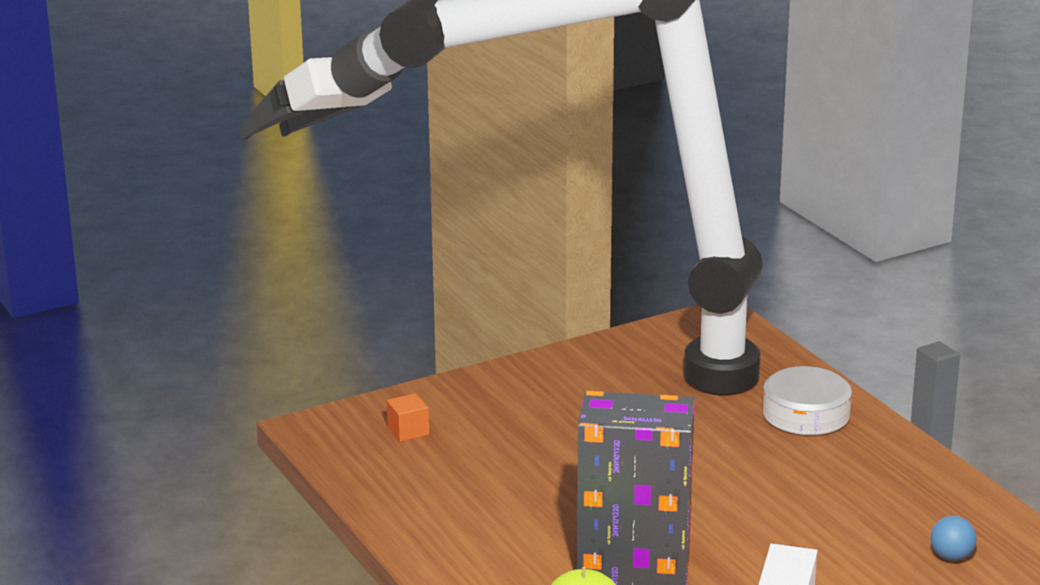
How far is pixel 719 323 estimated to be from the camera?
218.6cm

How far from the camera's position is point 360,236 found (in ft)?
14.437

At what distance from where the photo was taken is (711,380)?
2.199 metres

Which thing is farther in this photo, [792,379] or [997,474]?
[997,474]

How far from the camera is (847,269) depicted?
13.947ft

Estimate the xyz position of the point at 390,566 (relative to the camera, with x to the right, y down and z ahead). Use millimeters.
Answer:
(-114, 241, 1940)

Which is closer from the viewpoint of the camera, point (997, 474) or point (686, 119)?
point (686, 119)

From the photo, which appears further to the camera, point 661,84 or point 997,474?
point 661,84

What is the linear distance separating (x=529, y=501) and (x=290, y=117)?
0.485 m

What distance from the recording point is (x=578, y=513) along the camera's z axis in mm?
1878

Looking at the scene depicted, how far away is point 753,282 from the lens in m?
2.182

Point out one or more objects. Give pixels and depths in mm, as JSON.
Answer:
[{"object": "block", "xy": [407, 417], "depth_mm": 2123}, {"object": "can", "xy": [807, 400], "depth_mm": 2127}]

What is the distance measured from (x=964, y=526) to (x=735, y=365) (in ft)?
1.137

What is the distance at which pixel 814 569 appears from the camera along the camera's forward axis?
6.131 feet

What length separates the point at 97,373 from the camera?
12.796 ft

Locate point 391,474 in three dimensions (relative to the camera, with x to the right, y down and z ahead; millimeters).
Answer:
(-121, 172, 2077)

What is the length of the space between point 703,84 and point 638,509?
447mm

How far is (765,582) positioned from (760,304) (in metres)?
2.316
